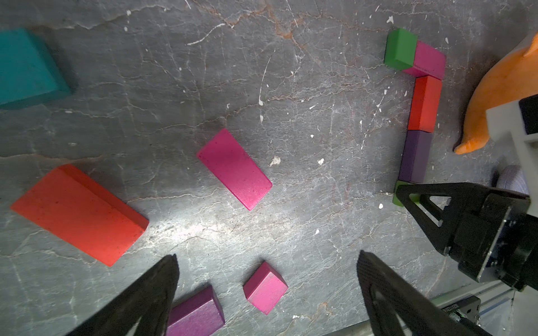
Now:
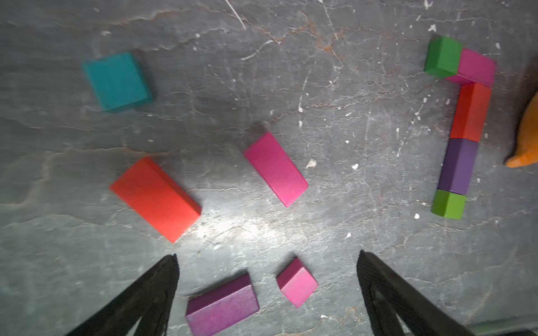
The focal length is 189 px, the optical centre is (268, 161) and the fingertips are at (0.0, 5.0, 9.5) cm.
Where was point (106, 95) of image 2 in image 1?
out of view
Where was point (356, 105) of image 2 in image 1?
[319, 98]
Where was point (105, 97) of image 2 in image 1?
out of view
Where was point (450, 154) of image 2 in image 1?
[409, 145]
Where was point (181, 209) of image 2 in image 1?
[120, 225]
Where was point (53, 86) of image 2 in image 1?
out of view
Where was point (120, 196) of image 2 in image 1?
[29, 216]
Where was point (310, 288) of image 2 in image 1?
[280, 292]
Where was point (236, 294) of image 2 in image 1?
[197, 311]
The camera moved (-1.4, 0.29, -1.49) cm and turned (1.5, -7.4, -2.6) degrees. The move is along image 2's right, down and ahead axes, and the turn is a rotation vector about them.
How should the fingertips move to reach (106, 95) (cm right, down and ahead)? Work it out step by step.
In image 1: out of view, so can't triangulate
Depth ≈ 12.7 cm
Right of the camera ≈ -10.9 cm
Down from the camera ≈ -4.2 cm
From the fingertips = (right, down, depth) − fingertips = (-10.9, -4.2, 12.7) − (0.0, 5.0, 9.5) = (-10.9, -9.2, 3.2) cm
Between the fingers? no
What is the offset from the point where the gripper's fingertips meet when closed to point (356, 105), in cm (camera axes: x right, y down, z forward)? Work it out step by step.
In image 1: (319, 98)
Lens distortion: small
Without the rotation = (319, 98) rotated by (-1.5, 7.4, 2.6) degrees = (349, 104)
Disparity in x = 349 − 356 = -7 px, too small to triangulate
Depth ≈ 19.2 cm
Right of the camera ≈ 9.0 cm
Down from the camera ≈ -5.3 cm
From the fingertips = (right, down, depth) − fingertips = (9.0, -5.3, 19.2) − (0.0, 5.0, 9.5) = (9.0, -10.3, 9.7) cm
Between the fingers? no
